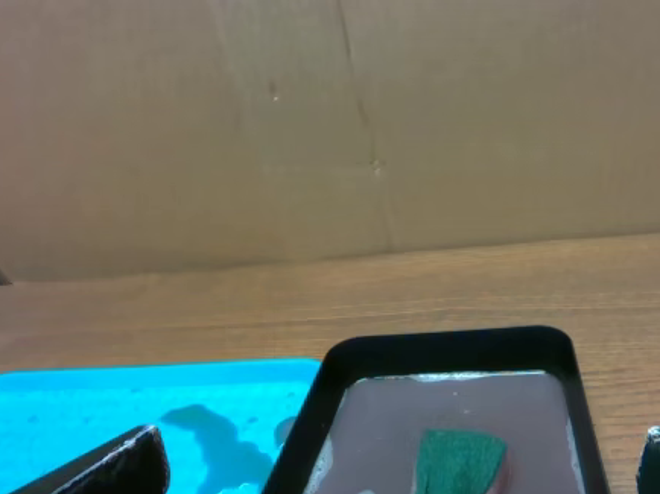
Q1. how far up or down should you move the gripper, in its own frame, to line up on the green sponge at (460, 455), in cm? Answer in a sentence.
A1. The TCP, moving up or down in the gripper frame to center on the green sponge at (460, 455), needs to go 14.8cm down.

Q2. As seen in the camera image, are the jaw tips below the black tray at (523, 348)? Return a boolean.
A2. True.

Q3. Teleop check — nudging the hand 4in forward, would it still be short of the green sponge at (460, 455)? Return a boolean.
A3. true

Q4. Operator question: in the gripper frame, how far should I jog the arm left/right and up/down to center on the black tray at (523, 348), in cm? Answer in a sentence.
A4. The alignment correction needed for the black tray at (523, 348) in the end effector's frame is 9.4cm to the right and 14.1cm down.

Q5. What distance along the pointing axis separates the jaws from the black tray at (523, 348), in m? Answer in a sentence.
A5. The approach depth from the fingertips to the black tray at (523, 348) is about 0.250m.

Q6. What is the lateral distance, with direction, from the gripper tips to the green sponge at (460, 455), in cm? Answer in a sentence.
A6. The arm's lateral step to align the jaws with the green sponge at (460, 455) is 3.4cm to the right.

